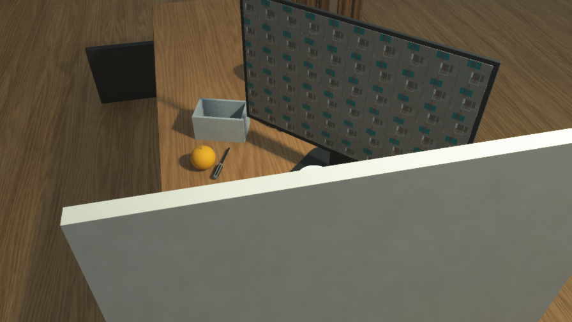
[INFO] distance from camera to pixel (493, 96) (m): 2.70
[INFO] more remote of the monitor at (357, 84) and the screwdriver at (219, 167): screwdriver
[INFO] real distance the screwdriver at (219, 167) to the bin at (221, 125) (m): 0.12
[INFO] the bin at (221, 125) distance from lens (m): 1.24
